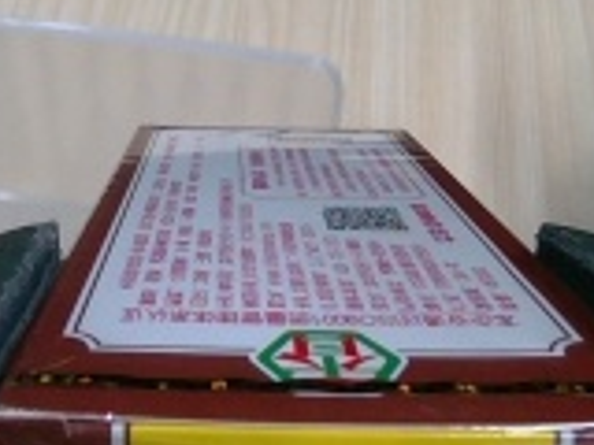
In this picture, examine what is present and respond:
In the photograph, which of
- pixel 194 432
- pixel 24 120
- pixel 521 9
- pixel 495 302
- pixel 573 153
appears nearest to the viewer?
pixel 194 432

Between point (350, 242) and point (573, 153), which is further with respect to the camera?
point (573, 153)

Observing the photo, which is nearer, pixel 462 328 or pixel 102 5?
pixel 462 328

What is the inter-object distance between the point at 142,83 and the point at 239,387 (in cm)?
18.5

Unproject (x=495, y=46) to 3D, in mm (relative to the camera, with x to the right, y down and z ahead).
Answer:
(93, -83, 390)

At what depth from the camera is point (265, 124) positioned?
0.253 meters

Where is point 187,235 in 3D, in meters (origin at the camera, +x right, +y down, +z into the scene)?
(-0.016, 0.002, 0.116)

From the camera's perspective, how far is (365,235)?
11.9 cm

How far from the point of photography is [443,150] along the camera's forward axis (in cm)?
34.9

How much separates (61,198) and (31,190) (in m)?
0.011

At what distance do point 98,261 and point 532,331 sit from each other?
0.170ft

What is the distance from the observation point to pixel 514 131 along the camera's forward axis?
36.0cm

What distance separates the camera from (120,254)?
103mm

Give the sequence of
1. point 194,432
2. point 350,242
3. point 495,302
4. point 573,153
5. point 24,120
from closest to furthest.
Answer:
point 194,432, point 495,302, point 350,242, point 24,120, point 573,153

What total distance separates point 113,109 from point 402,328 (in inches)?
7.34

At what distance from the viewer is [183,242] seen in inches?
4.35

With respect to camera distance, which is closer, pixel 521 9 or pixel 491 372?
pixel 491 372

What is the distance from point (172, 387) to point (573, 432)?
0.035 meters

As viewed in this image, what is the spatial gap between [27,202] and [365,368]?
0.219 m

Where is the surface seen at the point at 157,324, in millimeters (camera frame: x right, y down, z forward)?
(-15, 11, 84)

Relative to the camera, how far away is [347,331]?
8.4cm

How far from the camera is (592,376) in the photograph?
0.079 metres

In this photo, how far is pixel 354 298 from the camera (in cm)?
9.2
